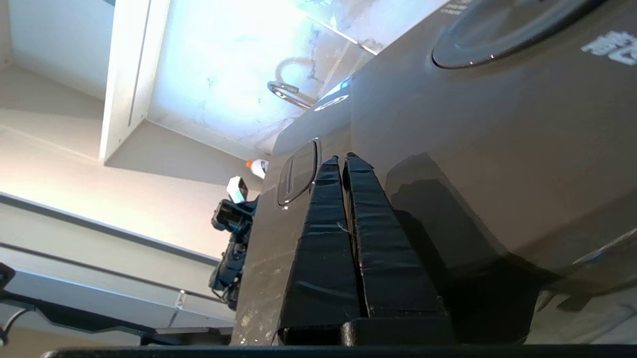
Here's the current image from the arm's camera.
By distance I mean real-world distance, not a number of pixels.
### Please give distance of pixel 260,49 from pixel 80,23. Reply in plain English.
Somewhere around 62.4 cm.

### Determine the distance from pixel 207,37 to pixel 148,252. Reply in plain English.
approx 77.8 cm

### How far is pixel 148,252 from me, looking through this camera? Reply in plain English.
It's 104.6 cm away.

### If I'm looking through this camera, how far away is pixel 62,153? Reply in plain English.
The camera is 107.4 cm from pixel 62,153.

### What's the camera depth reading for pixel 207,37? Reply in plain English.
About 114.8 cm.

